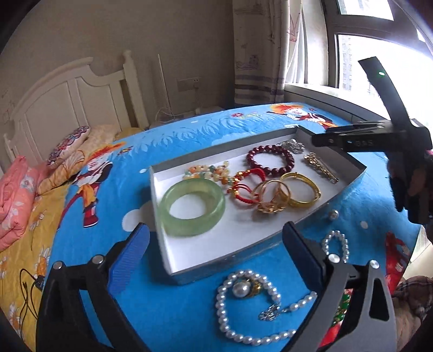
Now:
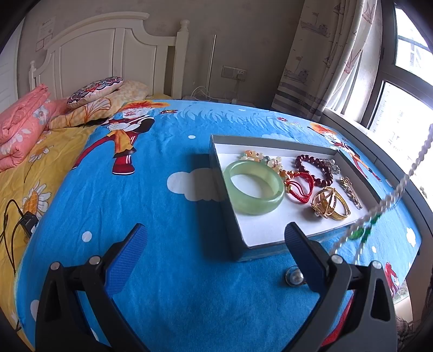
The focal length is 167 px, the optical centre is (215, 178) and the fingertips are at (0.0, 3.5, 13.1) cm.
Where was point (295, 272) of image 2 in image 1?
[236, 285]
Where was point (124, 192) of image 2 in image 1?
[92, 242]
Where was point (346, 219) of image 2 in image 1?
[316, 203]
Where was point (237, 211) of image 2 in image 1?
[178, 236]
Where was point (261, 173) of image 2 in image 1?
[203, 188]
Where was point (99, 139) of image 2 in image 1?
[72, 198]
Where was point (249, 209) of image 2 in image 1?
[188, 231]
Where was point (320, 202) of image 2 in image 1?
[276, 196]
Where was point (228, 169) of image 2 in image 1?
[164, 198]
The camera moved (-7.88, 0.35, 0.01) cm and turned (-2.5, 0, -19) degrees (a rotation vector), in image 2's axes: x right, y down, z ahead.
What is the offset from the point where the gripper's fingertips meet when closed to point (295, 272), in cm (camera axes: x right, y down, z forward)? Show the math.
Same point in image 1: (236, 285)
Lens distortion: too large to triangulate
Depth by eye ≈ 12.2 cm
Right of the camera ≈ 7.3 cm
Down from the camera ≈ 8.6 cm
Offset = (right, down, depth) − fingertips = (7.3, 8.6, 12.2) − (0.0, 3.5, 13.1) = (7.3, 5.1, -0.9) cm
Between the fingers? no
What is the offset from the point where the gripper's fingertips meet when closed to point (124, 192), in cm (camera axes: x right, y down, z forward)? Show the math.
Same point in image 1: (92, 242)
Lens distortion: too large to triangulate
Depth by eye ≈ 17.1 cm
Right of the camera ≈ -10.5 cm
Down from the camera ≈ 1.6 cm
Offset = (right, down, depth) − fingertips = (-10.5, 1.6, 17.1) − (0.0, 3.5, 13.1) = (-10.5, -1.9, 4.0) cm
Between the fingers? no
